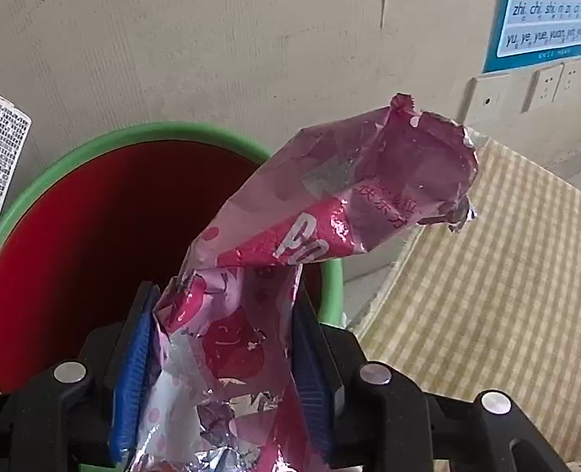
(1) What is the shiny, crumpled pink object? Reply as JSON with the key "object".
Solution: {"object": "foil wrapper"}
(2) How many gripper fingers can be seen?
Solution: two
(3) Judging from the image, how far is the checked cloth @ x=523, y=279 from the point at x=446, y=91? Measure in inches. Just the number.
Solution: 13.7
(4) camera to the checked cloth @ x=523, y=279 distance pls
Measure in inches. Just the number.
Solution: 10.1
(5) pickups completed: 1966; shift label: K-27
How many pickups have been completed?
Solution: 1966 pickups
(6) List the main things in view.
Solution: gripper, foil wrapper, round container, checked surface, wall, wall plates, blue chart
(7) Find which of the point at x=446, y=91 and the crumpled pink foil snack bag @ x=287, y=279 lies farther from the camera.
Solution: point at x=446, y=91
